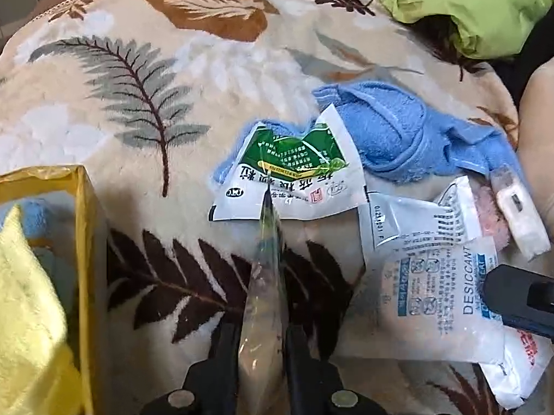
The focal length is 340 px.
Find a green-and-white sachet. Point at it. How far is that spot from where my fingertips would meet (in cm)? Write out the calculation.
Where the fingertips would meet: pixel (263, 334), depth ≈ 13.1 cm
Green-and-white sachet: pixel (294, 178), depth ≈ 16.5 cm
Forward = object depth - fingertip depth = 16.5 - 13.1 = 3.4 cm
Right of the fingertips ≈ 1.6 cm
Down from the fingertips ≈ -6.9 cm
Straight-line distance = sqrt(forward^2 + right^2 + down^2) = sqrt(3.4^2 + 1.6^2 + (-6.9)^2) = 7.9 cm
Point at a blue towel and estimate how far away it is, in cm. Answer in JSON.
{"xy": [398, 135], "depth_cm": 17.6}
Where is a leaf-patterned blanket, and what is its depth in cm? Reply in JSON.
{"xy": [136, 42], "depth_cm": 24.0}
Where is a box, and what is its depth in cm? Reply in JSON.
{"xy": [87, 227], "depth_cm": 12.3}
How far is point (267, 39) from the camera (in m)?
0.26
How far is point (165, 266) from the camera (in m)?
0.16
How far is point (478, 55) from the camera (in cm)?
28.0
